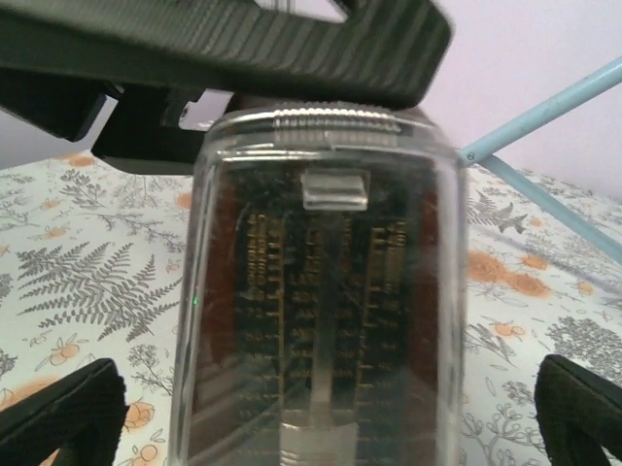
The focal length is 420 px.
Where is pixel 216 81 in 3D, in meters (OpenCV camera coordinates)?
(-0.014, -0.023, 0.062)

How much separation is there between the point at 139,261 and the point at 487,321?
0.283 metres

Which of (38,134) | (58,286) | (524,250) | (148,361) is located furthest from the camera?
(38,134)

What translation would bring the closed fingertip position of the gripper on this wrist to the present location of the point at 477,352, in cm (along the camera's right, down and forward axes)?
(11.0, 4.8, 18.7)

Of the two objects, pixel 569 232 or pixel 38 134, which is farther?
pixel 38 134

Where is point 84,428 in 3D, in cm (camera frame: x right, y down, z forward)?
(-4.5, 3.9, 8.3)

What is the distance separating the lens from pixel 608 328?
0.307 metres

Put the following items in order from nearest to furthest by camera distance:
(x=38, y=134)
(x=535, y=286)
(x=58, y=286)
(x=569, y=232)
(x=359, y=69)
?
(x=359, y=69) < (x=58, y=286) < (x=535, y=286) < (x=569, y=232) < (x=38, y=134)

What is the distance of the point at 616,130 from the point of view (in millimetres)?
471

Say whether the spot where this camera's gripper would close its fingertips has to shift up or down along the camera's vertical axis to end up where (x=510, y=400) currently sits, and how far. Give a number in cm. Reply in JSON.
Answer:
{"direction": "down", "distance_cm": 6.9}

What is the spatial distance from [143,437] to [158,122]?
0.598 ft

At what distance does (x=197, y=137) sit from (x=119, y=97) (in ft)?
0.091

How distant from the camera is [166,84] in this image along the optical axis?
2.53 inches

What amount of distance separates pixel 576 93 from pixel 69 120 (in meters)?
0.260

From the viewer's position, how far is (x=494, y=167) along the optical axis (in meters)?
0.287

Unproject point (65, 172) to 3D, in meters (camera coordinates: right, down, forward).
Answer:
(-0.281, -0.070, 0.485)

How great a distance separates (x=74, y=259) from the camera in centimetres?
35.1

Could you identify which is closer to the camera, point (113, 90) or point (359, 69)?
point (359, 69)

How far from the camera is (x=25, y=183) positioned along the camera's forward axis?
457mm

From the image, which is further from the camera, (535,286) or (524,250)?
(524,250)

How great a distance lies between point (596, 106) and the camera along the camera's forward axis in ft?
1.563

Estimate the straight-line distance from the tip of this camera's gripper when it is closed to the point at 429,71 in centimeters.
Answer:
6.9

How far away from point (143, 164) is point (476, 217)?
0.391 metres

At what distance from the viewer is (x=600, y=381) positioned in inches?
3.00

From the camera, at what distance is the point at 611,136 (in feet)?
1.564

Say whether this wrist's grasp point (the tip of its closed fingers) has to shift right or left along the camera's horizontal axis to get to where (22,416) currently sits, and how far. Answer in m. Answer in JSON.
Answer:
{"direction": "left", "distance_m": 0.052}

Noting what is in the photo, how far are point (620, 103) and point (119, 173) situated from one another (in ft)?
1.904
